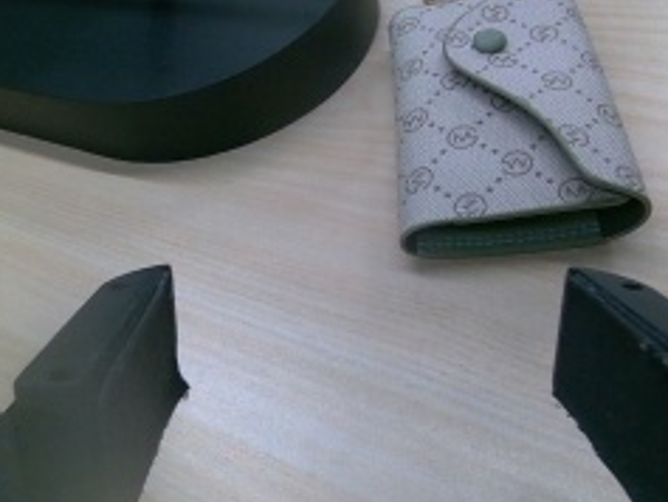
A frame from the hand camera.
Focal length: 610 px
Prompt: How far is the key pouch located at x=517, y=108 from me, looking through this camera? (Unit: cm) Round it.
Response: It's roughly 18 cm from the lens.

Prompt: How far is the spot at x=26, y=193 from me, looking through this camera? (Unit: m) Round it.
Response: Estimated at 0.23 m.

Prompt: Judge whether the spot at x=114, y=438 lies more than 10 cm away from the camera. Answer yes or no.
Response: no

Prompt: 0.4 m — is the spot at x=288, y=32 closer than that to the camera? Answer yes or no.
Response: yes

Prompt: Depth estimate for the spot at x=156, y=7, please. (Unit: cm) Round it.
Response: Around 29 cm.

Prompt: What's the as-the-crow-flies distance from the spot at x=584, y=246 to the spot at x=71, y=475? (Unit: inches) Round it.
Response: 6 in or so.

